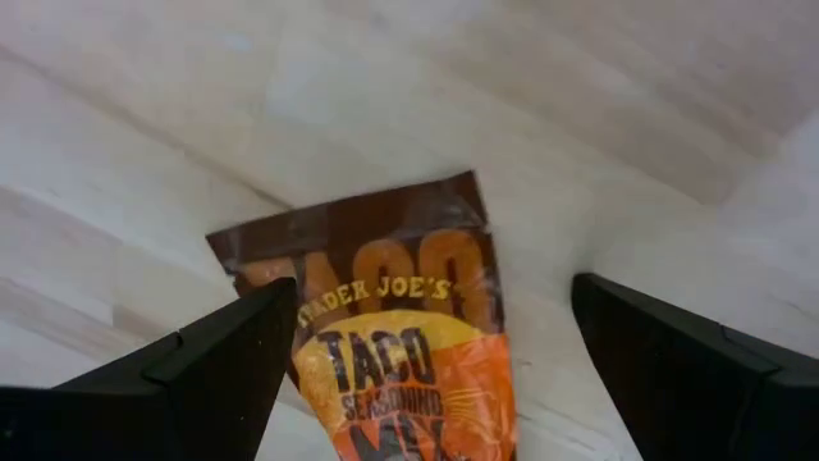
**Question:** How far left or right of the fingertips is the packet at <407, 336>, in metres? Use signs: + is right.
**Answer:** -0.011

